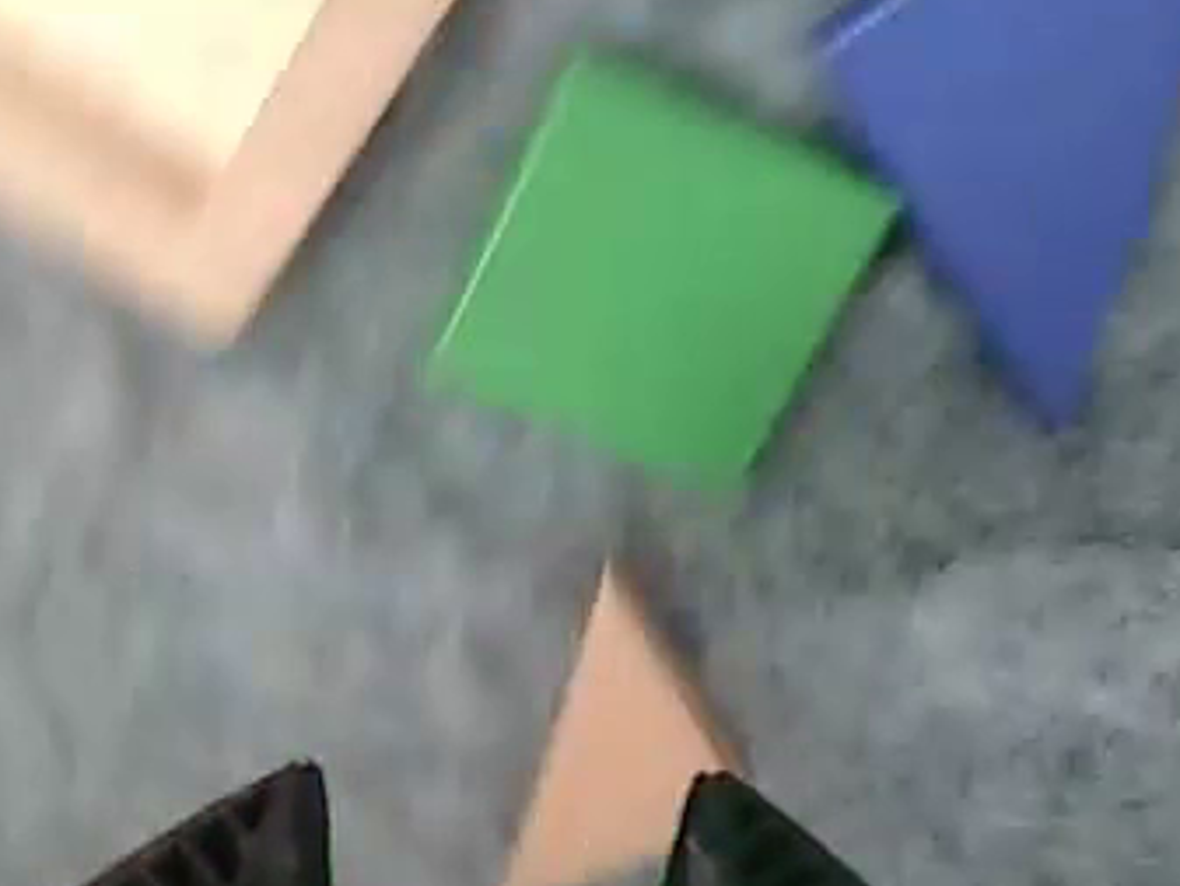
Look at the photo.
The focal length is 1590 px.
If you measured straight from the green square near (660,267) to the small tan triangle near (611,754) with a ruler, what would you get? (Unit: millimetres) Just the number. 56
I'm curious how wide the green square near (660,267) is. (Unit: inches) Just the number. 1.4
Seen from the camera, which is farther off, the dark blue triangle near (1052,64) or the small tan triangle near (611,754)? small tan triangle
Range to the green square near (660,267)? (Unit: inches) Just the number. 6.1
